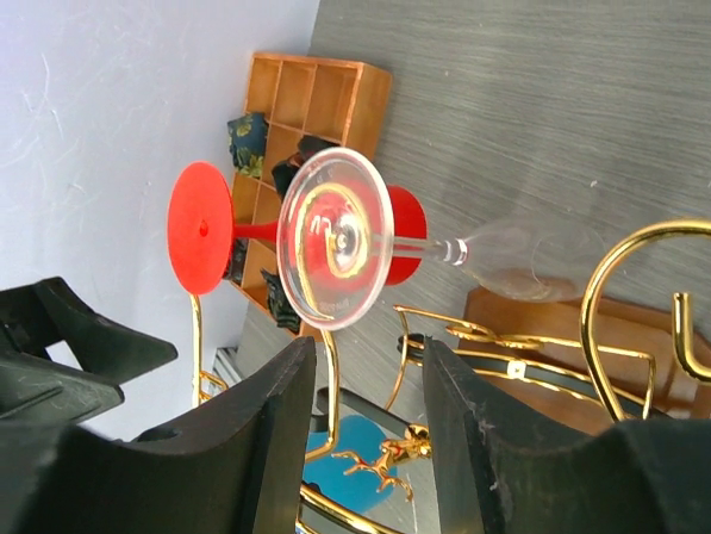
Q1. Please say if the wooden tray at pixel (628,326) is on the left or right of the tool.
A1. Right

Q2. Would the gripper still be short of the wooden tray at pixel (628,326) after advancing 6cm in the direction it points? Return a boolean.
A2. True

